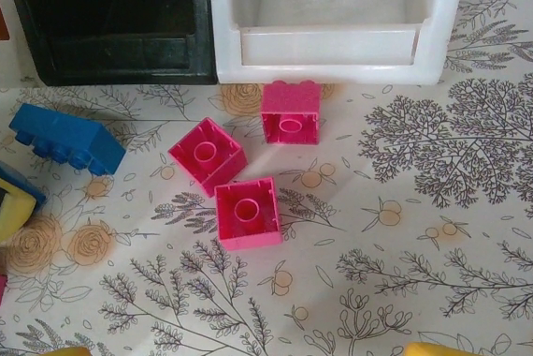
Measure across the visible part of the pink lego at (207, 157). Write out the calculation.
Real size ≈ 3.2 cm
Edges: (189, 175), (230, 137)
Size in the image = √((230 - 189)² + (175 - 137)²) = 56 px
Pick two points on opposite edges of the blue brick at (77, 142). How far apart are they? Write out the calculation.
Real size ≈ 7.1 cm
Edges: (12, 121), (123, 157)
Size in the image = √((123 - 12)² + (157 - 121)²) = 117 px
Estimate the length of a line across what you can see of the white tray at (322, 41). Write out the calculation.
Real size ≈ 12.0 cm
Edges: (215, 42), (448, 42)
Size in the image = 448 - 215 = 233 px
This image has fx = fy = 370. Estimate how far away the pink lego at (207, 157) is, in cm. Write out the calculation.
Distance = focal length · real size / size in the image = 370 · 3.2 / 56 = 21.1 cm
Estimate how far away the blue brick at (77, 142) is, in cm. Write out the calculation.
Distance = focal length · real size / size in the image = 370 · 7.1 / 117 = 22.5 cm
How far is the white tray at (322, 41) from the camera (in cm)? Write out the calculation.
Distance = focal length · real size / size in the image = 370 · 12.0 / 233 = 19.1 cm
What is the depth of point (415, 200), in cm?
19.7
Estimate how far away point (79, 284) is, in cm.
21.7
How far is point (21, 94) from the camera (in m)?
0.279
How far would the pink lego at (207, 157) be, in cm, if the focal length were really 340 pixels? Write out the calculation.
Distance = focal length · real size / size in the image = 340 · 3.2 / 56 = 19.4 cm
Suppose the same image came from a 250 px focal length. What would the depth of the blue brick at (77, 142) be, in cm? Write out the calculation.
Distance = focal length · real size / size in the image = 250 · 7.1 / 117 = 15.2 cm
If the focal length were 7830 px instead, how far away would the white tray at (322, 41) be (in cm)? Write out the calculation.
Distance = focal length · real size / size in the image = 7830 · 12.0 / 233 = 403.3 cm
